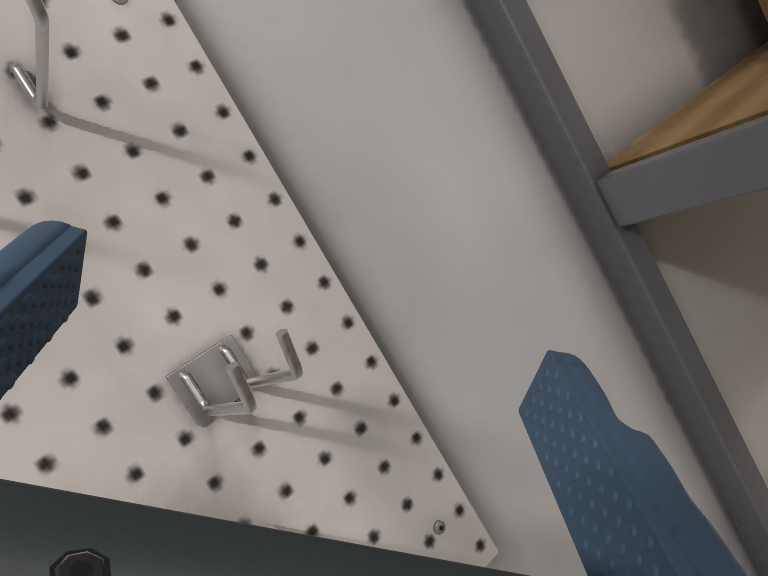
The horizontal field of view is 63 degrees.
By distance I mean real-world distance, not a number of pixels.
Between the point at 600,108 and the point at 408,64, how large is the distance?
18.4 cm

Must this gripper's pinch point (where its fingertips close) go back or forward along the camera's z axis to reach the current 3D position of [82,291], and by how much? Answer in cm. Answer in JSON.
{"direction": "forward", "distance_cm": 12.5}

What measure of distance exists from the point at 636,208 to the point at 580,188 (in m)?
0.042

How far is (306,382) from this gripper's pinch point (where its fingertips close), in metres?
0.178

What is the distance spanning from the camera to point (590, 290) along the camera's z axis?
18.65 inches

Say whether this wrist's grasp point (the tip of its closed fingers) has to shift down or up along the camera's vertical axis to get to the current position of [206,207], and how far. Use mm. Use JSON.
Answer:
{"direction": "up", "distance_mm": 49}

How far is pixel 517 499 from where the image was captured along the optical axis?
0.413m

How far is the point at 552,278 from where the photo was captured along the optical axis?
45.5cm

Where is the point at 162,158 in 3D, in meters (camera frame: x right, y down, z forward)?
(-0.106, -0.062, 0.302)

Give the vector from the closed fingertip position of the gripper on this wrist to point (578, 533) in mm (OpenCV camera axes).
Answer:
(53, 39, -26)

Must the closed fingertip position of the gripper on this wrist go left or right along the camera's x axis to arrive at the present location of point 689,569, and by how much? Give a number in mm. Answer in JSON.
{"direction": "right", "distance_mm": 63}

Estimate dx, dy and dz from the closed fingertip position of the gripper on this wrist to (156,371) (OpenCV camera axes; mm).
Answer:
(-89, 29, 136)

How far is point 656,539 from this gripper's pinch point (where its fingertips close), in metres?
0.083

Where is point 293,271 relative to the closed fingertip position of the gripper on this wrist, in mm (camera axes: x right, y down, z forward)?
(-33, -18, 177)

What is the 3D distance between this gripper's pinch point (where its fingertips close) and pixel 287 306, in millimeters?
176

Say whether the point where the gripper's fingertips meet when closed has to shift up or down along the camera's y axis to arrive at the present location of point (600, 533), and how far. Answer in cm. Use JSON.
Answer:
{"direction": "down", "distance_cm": 3.6}

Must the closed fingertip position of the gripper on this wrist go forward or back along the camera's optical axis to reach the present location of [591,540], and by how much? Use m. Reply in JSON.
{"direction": "back", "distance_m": 0.031}

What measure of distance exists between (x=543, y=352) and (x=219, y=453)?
0.241 metres

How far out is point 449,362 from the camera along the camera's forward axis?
0.400 m

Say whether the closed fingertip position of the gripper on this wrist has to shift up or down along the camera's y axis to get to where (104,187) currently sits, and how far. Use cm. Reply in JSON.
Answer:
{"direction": "up", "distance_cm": 5.6}
